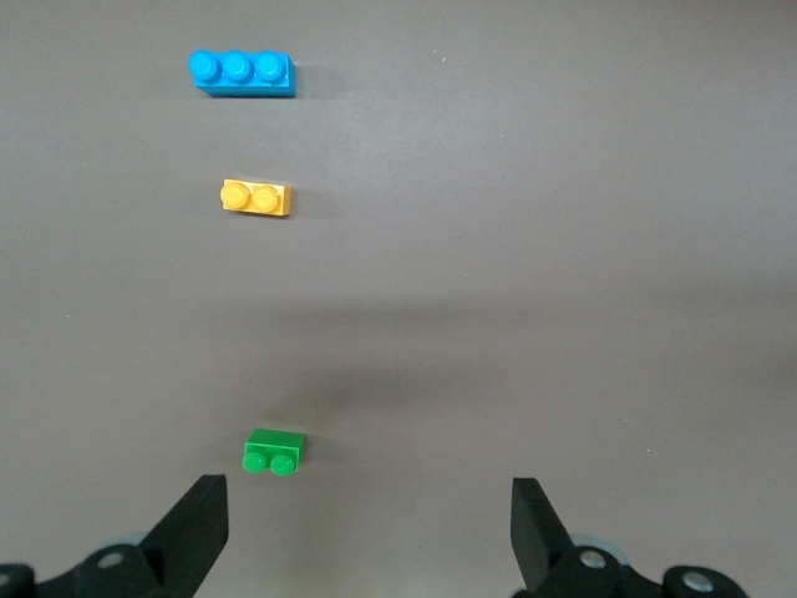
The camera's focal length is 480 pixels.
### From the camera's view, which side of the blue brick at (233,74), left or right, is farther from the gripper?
Left

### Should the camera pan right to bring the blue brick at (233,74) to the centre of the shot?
No

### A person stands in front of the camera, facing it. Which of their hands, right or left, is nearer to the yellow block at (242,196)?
Right

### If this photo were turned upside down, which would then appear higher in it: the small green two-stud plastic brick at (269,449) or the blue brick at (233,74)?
The small green two-stud plastic brick

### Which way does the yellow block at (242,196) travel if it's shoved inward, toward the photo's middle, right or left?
Right

